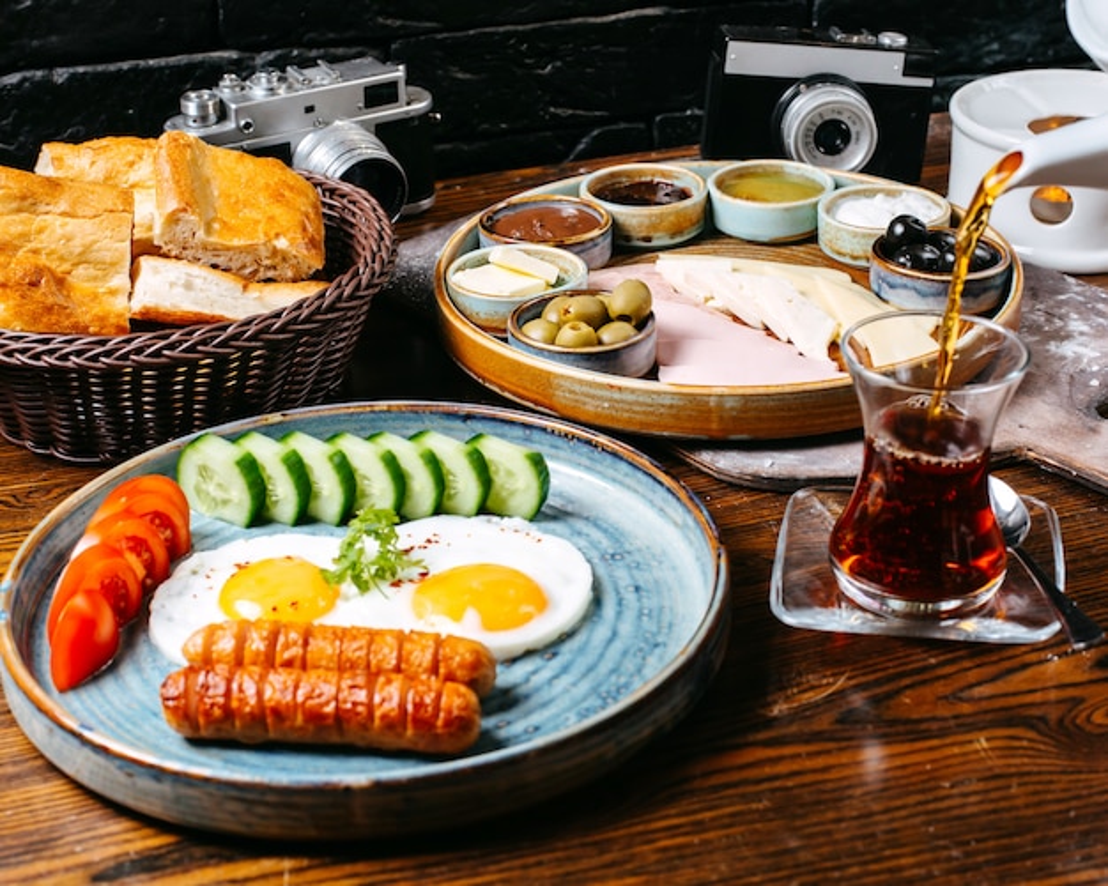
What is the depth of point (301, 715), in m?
1.44
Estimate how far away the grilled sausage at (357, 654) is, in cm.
150.0
